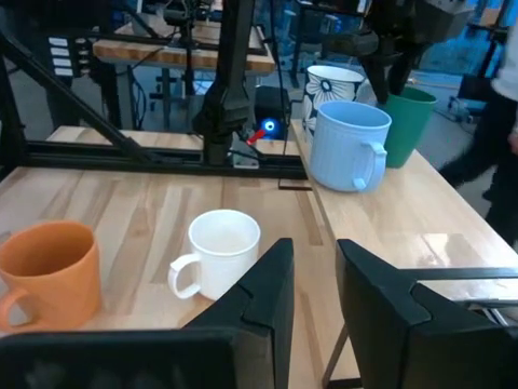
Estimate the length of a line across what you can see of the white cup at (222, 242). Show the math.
Real size ≈ 11.1 cm
Edges: (198, 292), (238, 212)
Size in the image = √((238 − 198)² + (292 − 212)²) = 89 px
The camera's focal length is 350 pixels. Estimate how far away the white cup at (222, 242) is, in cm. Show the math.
Depth = focal length × real size / size in the image = 350 × 11.1 / 89 = 43.7 cm
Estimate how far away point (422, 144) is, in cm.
329.9
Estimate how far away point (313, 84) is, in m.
0.478
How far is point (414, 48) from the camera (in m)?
0.416
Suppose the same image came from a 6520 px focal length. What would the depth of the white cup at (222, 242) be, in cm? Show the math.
Depth = focal length × real size / size in the image = 6520 × 11.1 / 89 = 813.2 cm
